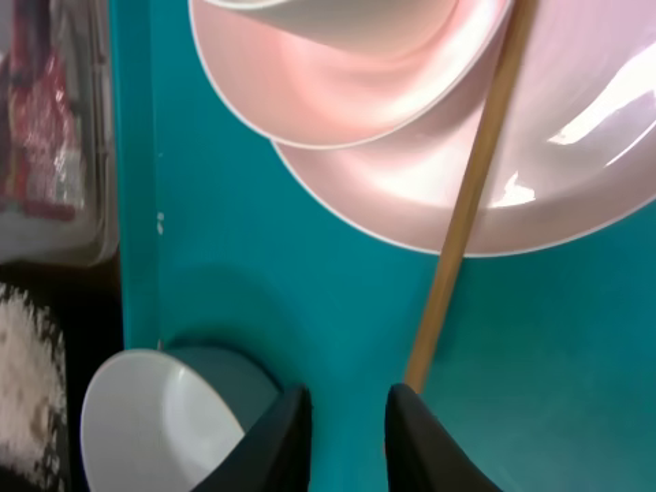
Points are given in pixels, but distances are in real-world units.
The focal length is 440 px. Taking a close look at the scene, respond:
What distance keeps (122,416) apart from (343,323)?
5.31 inches

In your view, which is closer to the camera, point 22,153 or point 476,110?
point 476,110

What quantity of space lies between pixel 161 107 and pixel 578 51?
206mm

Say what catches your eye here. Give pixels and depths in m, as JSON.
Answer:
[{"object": "small bowl", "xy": [172, 418], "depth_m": 0.265}, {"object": "wooden chopstick", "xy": [468, 217], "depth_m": 0.155}]

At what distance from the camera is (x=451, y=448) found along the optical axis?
0.064 metres

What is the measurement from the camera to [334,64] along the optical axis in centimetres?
18.9

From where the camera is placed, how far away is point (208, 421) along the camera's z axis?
25.8 centimetres

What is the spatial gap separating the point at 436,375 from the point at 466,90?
120 millimetres

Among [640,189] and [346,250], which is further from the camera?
[346,250]

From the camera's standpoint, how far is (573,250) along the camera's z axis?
0.164 meters

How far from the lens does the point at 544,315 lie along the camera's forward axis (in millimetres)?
171

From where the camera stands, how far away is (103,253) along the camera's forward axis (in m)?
0.277

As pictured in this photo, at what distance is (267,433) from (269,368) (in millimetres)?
172

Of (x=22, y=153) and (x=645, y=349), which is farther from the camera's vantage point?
(x=22, y=153)

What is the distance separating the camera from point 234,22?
175 millimetres

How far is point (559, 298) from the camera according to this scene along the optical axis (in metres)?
0.168

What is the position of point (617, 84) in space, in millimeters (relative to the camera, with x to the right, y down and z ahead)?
(99, -55, 146)

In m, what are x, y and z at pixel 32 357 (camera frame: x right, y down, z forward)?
(-0.217, 0.082, 0.333)
